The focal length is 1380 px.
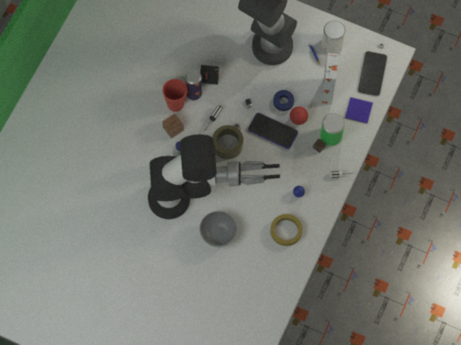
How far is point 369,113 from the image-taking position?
15.190 feet

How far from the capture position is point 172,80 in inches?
179.51

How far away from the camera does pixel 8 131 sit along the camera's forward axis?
4604 mm

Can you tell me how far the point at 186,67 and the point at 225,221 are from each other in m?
0.581

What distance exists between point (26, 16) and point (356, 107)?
113.5 cm

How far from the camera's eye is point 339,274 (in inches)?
210.81

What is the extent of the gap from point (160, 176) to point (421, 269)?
148.6 centimetres

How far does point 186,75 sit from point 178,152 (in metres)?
0.276

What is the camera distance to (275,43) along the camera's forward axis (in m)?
4.557

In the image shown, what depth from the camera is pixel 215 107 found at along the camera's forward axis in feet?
15.171

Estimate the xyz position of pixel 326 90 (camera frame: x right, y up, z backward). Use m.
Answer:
(0.317, 0.272, -4.555)

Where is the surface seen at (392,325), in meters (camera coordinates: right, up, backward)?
(0.618, -0.588, -5.277)

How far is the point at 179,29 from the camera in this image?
4755 millimetres

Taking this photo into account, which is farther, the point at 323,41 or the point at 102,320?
the point at 323,41

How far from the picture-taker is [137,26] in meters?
4.758

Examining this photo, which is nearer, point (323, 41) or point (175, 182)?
point (175, 182)

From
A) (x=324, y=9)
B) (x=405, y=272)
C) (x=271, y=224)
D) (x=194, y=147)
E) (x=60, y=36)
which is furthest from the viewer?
(x=324, y=9)
